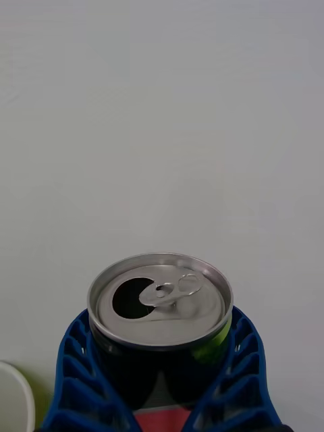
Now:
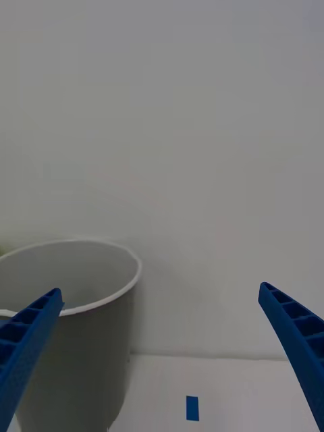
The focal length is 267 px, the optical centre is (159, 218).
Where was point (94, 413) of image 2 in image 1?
out of view
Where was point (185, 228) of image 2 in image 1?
out of view
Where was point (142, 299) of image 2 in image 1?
out of view
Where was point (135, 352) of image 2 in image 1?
out of view
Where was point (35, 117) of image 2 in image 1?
[71, 192]
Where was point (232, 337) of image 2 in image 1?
out of view
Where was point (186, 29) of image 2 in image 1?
out of view
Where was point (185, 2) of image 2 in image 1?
out of view
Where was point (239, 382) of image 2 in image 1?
out of view
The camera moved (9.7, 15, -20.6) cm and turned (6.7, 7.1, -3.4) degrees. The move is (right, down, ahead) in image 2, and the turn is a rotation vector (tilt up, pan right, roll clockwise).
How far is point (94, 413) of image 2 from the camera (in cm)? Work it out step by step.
Match in image 1: out of view, so can't triangulate
Estimated depth ≈ 34.6 cm
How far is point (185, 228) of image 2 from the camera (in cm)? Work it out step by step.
Match in image 1: out of view, so can't triangulate
Estimated depth ≈ 43.9 cm
